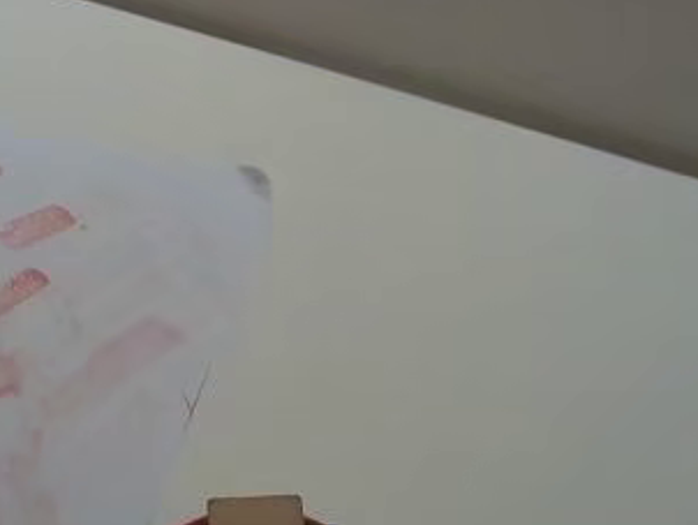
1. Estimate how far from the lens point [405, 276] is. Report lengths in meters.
Close to 0.283 meters.
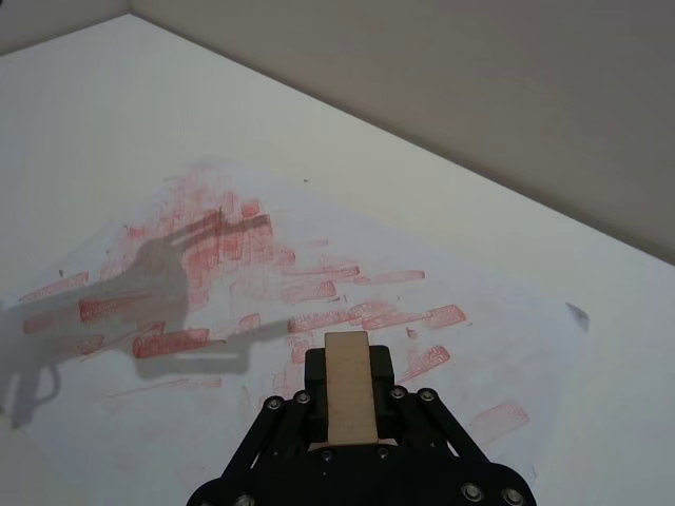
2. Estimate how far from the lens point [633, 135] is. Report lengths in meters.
Close to 0.220 meters.
